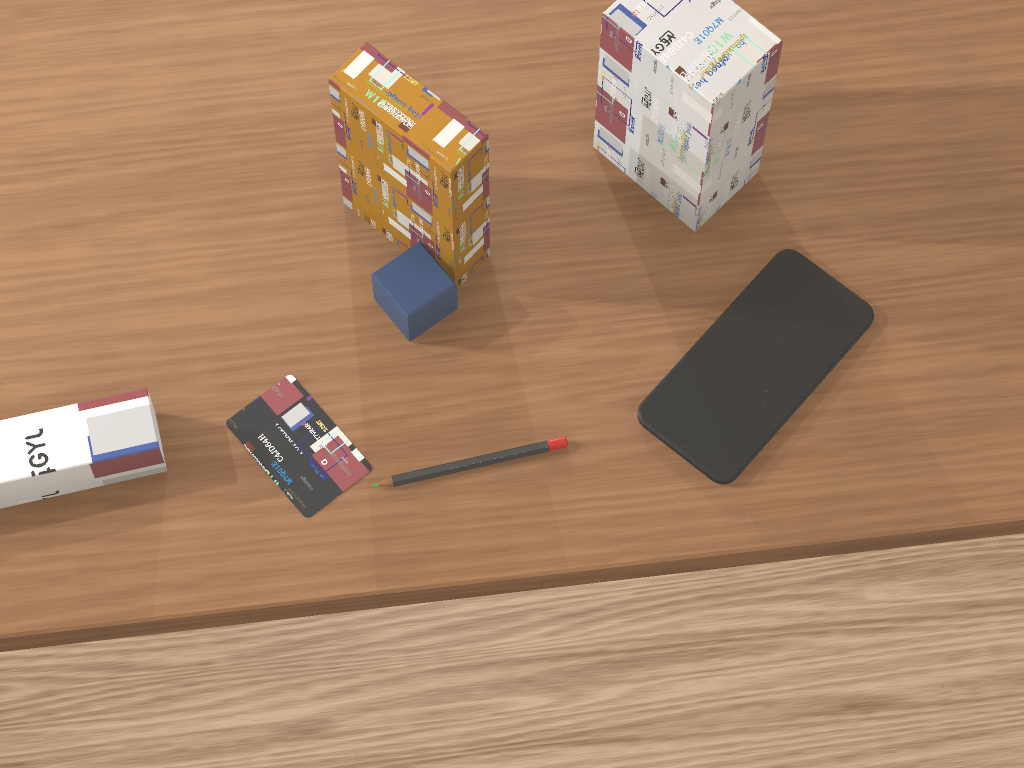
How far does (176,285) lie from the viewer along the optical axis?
165.7 centimetres

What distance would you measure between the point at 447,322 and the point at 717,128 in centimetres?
22.4

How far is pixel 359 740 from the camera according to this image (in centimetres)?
234.0

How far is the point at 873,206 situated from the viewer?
1.682 m

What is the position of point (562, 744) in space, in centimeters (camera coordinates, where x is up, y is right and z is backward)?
(-33.3, 4.7, -233.9)

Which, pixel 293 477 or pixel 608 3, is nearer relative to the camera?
pixel 293 477

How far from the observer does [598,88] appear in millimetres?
1626

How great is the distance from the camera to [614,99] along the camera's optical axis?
1.620 metres

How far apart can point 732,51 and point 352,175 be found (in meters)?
0.263

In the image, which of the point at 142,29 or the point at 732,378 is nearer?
the point at 732,378

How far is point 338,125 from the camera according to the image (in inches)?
62.14

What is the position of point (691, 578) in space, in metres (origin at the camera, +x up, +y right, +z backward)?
(-0.185, 0.171, -2.405)

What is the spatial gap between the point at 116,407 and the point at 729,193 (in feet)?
1.398

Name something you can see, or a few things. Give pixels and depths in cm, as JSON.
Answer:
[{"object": "card", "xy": [298, 446], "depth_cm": 161.1}, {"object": "phone", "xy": [755, 366], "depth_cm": 162.6}]

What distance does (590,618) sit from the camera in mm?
2388

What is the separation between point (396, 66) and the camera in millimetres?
1535

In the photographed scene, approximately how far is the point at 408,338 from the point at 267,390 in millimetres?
97
